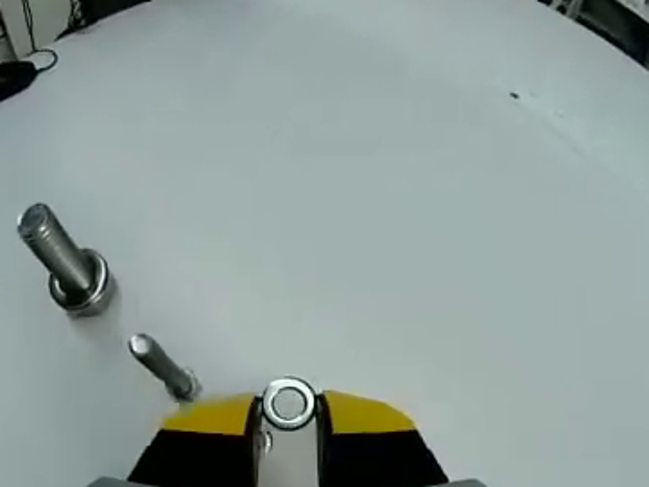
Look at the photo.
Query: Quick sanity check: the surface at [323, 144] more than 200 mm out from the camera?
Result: yes
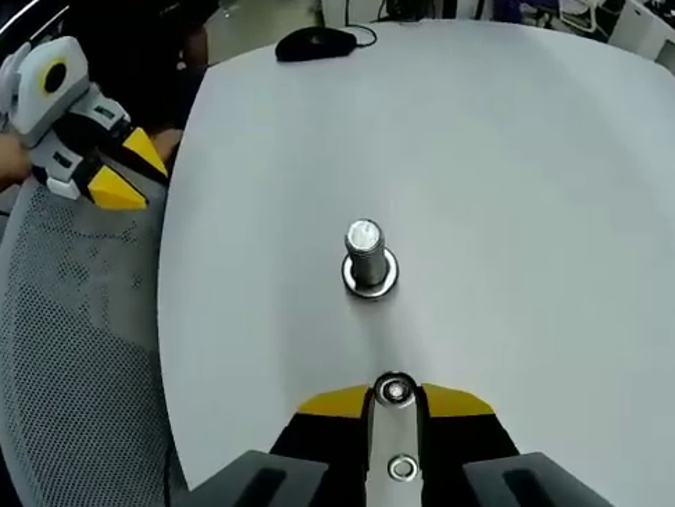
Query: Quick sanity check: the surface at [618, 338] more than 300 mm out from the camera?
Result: no
